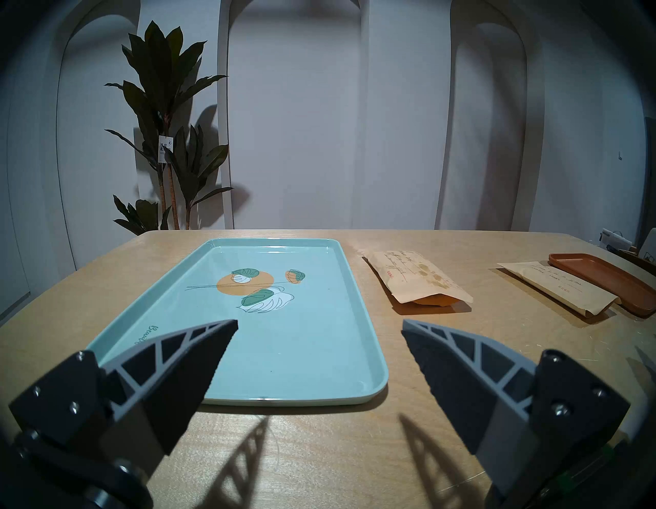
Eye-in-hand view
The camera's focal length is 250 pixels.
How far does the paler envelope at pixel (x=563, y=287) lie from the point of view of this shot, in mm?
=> Around 324 mm
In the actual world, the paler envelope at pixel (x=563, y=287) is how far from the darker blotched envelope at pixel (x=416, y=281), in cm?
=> Around 26.8 cm
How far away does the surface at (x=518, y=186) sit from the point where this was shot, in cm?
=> Around 174.5 cm
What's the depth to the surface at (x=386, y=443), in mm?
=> Around 133 mm
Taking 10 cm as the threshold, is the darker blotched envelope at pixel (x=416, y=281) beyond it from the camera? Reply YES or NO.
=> YES
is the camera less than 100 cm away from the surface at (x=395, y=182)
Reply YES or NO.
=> NO
